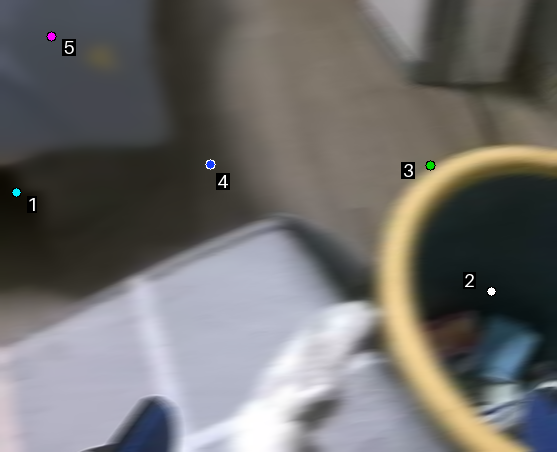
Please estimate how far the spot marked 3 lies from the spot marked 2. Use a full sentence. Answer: The distance from the spot marked 3 to the spot marked 2 is 326 mm.
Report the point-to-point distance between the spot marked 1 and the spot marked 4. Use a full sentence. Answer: The real-world distance between the spot marked 1 and the spot marked 4 is approximately 371 mm.
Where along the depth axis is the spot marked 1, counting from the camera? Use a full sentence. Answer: The spot marked 1 appears at a camera distance of 723 mm.
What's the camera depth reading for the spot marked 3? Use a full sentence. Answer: The spot marked 3 appears at a camera distance of 690 mm.
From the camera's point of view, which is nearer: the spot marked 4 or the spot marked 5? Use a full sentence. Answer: Comparing the spot marked 4 and the spot marked 5, the smaller distance from the camera belongs to the spot marked 5.
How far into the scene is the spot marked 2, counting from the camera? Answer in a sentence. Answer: The distance between the camera and the spot marked 2 comes out to 410 mm.
